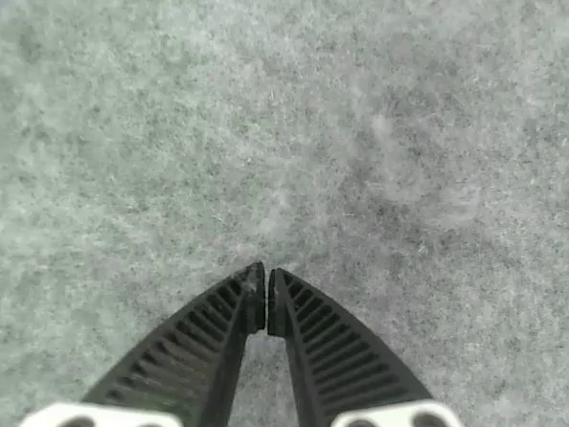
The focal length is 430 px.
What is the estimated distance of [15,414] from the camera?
0.401ft

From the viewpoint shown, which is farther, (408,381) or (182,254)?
(182,254)

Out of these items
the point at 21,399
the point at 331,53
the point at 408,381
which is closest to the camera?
the point at 408,381

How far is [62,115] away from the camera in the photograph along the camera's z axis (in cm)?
13.1

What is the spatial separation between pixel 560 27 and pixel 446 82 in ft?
0.20

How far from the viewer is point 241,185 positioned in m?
0.14

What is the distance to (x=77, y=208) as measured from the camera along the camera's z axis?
0.13 m

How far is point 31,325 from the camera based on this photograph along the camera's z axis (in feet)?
0.41

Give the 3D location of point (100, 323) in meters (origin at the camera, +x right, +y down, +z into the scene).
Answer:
(-0.054, 0.032, 0.129)

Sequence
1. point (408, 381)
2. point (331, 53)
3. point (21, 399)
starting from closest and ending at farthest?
point (408, 381) < point (21, 399) < point (331, 53)

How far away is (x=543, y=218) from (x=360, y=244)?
77 mm

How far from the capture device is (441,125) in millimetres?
160

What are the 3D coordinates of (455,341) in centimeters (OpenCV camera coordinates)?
(6.0, 4.5, 15.5)

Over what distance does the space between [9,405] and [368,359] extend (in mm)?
102

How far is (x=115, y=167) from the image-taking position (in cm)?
13.3

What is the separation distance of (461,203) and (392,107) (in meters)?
0.04

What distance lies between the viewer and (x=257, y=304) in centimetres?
11.6

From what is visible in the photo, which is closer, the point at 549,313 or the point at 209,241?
the point at 209,241

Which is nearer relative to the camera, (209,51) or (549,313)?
(209,51)

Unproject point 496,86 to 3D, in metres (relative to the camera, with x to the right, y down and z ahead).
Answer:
(0.082, -0.049, 0.168)

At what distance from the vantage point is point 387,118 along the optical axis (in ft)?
0.51

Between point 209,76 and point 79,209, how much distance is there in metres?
0.06

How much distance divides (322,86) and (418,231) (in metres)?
0.06
